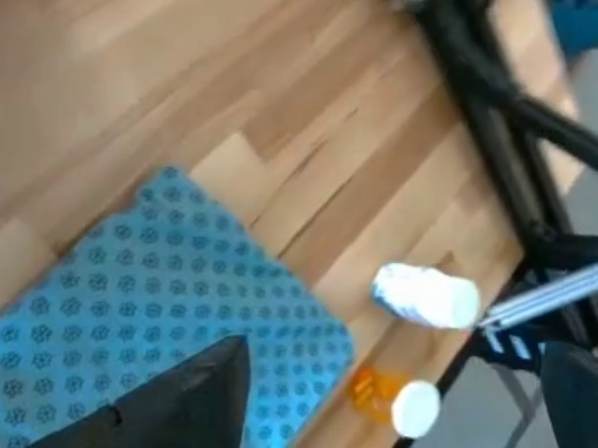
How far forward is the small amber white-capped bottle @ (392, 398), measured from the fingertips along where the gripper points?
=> Estimated 10.8 in.
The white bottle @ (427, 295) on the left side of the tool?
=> nope
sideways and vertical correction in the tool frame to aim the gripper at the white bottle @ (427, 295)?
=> It's 1.8 in to the right and 4.2 in down in the gripper's frame.
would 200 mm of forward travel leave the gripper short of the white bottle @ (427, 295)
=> yep
